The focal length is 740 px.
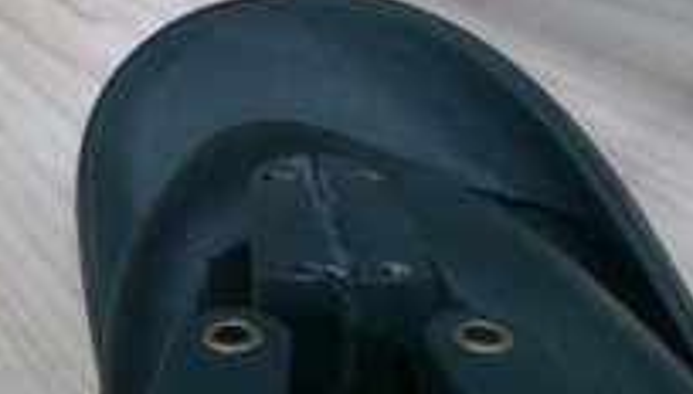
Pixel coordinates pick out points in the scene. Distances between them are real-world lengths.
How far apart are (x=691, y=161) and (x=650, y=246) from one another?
0.035 metres

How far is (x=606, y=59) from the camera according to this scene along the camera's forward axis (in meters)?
0.185

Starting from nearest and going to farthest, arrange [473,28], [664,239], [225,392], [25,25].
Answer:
[225,392], [664,239], [473,28], [25,25]

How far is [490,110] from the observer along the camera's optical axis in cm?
16.9

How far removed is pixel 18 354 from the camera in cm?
17.0

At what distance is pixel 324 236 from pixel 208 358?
24 mm

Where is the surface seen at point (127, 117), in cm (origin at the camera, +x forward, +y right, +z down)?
(18.0, -5.5, -2.0)

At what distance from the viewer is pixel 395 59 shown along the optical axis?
0.177 meters

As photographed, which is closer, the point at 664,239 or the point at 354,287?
the point at 354,287

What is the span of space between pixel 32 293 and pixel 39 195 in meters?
0.027

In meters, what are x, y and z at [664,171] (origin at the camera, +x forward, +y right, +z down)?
(0.171, 0.069, -0.006)

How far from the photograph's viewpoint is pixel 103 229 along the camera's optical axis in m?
0.169

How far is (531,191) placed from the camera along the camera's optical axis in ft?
0.520

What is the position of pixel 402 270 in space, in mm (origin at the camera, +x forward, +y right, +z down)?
(82, 6, 8)

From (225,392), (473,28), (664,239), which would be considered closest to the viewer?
(225,392)

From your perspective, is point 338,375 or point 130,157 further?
point 130,157

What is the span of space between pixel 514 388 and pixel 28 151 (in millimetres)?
166

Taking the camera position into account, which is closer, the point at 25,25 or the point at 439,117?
the point at 439,117

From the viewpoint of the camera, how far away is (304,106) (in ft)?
0.570

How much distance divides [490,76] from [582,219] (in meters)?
0.040

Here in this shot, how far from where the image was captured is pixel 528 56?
18.8 centimetres

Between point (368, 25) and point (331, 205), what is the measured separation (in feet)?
0.310

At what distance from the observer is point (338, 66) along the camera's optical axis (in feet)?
0.584
